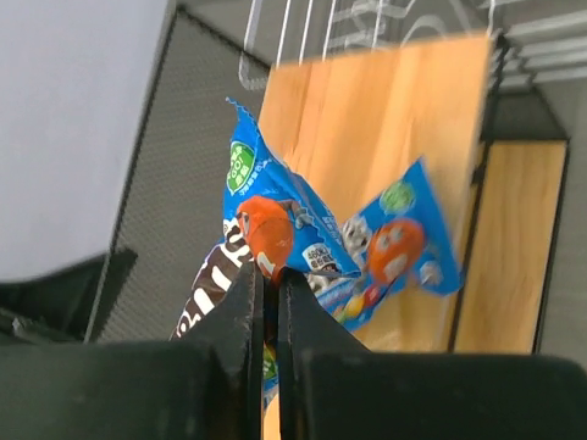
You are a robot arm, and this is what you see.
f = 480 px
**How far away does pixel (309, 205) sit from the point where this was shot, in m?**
Estimated at 0.146 m.

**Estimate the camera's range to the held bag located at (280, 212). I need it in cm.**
That's 13.4 cm.

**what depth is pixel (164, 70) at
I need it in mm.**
It's roughly 270 mm from the lens.

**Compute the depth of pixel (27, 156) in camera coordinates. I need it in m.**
0.692 m or so.

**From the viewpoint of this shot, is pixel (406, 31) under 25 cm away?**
no

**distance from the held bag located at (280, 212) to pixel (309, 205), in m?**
Somewhere around 0.015 m.

